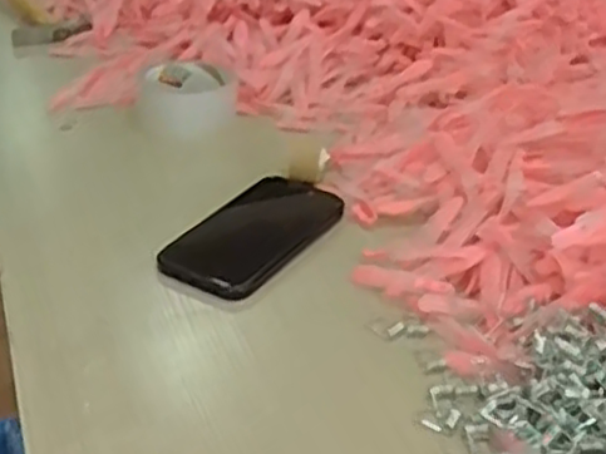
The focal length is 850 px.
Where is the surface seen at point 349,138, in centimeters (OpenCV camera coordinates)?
(4.3, -8.3, 79.7)

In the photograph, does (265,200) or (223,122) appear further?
(223,122)

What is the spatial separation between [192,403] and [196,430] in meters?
0.02

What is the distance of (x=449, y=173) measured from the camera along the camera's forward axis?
680 millimetres

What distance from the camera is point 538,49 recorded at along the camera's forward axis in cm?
90.4

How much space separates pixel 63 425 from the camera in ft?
1.50

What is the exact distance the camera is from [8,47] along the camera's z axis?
3.054ft

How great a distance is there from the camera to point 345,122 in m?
0.83

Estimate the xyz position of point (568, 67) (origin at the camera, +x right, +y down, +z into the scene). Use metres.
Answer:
(0.278, -0.167, 0.885)

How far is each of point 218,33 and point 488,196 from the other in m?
0.46

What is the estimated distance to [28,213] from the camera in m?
0.68

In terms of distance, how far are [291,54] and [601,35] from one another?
1.119 ft

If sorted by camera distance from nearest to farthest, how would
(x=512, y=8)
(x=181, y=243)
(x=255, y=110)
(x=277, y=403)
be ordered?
(x=277, y=403)
(x=181, y=243)
(x=255, y=110)
(x=512, y=8)

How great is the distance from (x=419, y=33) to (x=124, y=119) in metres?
0.34

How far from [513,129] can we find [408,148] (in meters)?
0.09

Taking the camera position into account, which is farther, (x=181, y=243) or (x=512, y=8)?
(x=512, y=8)

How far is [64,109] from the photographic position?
817mm

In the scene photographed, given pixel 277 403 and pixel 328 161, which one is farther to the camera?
pixel 328 161

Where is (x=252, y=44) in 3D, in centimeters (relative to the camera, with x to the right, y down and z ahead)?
(-5.5, -19.9, 93.1)

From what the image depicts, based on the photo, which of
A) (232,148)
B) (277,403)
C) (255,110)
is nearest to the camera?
(277,403)

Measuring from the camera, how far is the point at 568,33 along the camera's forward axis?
36.54 inches

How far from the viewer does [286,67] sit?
0.90 metres

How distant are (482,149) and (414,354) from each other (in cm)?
21.8
